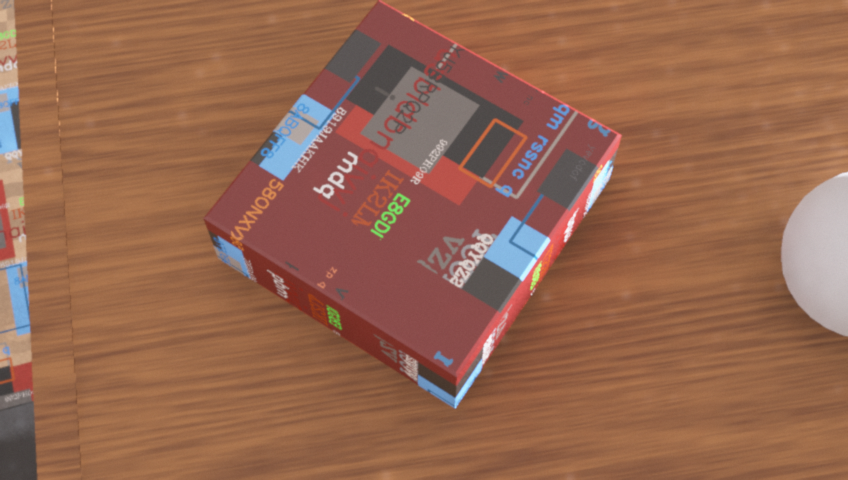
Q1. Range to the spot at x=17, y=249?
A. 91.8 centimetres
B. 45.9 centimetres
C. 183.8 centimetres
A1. C.

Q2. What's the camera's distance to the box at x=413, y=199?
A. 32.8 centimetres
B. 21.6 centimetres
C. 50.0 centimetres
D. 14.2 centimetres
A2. A.

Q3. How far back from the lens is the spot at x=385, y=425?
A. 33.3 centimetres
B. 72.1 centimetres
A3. A.

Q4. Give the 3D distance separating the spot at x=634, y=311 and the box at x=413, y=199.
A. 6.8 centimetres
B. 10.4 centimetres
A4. A.

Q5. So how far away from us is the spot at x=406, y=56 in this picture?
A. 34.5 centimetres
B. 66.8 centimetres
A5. A.

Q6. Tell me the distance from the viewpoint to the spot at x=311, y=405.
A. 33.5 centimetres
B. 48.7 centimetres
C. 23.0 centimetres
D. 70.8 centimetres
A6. A.

